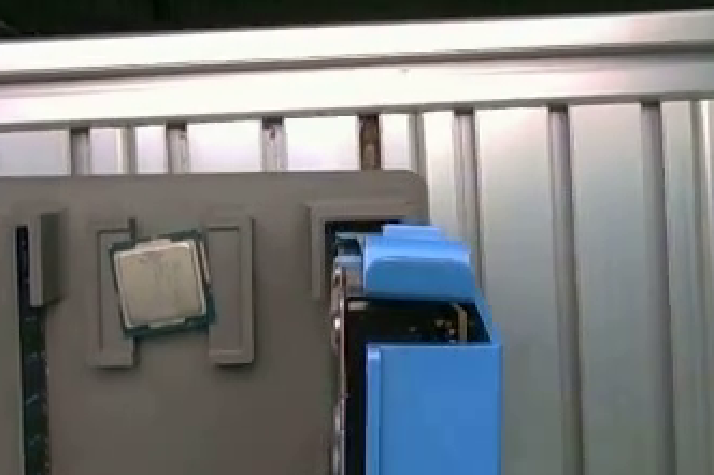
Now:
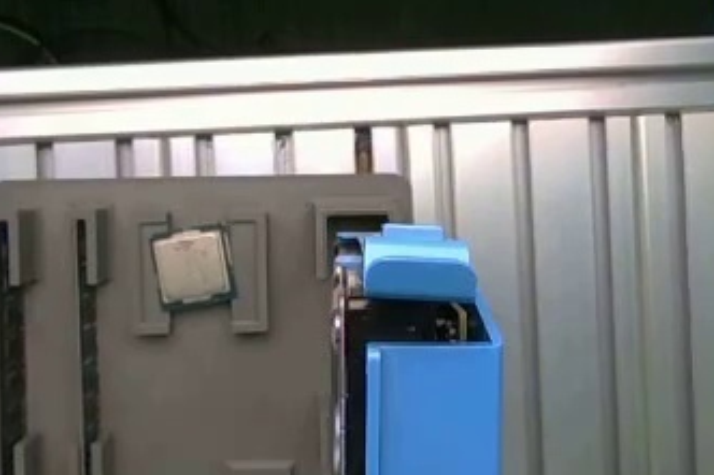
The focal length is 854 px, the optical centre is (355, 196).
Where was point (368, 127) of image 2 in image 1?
[376, 114]
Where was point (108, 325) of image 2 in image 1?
[59, 354]
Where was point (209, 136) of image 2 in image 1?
[183, 125]
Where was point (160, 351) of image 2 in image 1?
[122, 386]
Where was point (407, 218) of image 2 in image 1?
[421, 221]
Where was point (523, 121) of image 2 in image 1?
[562, 107]
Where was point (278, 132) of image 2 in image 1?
[266, 120]
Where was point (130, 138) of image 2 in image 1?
[87, 127]
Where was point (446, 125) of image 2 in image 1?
[469, 112]
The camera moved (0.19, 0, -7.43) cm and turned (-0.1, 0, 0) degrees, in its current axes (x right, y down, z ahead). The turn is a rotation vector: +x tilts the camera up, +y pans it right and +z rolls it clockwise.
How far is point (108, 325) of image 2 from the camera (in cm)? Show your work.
Match in image 1: (59, 354)
Lens distortion: small
Without the rotation = (59, 354) rotated by (0.1, 0, 0) degrees = (59, 352)
Disparity in x = 59 − 108 = -49 px
Pixels from centre = 59 − 355 = -296 px
Depth = (focal length × move right − pixels from centre × move ahead) / disparity = (854 × 0.19 − (-296) × (-7.43)) / (-49) = (162.26 − 2199.28) / (-49) = -2037.02 / (-49) = 41.6 cm
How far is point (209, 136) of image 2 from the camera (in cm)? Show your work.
Match in image 1: (183, 125)
Lens distortion: small
Without the rotation = (183, 125) rotated by (0.1, 0, 0) degrees = (183, 123)
Disparity in x = 183 − 209 = -26 px
Pixels from centre = 183 − 355 = -172 px
Depth = (focal length × move right − pixels from centre × move ahead) / disparity = (854 × 0.19 − (-172) × (-7.43)) / (-26) = (162.26 − 1277.96) / (-26) = -1115.7 / (-26) = 42.9 cm
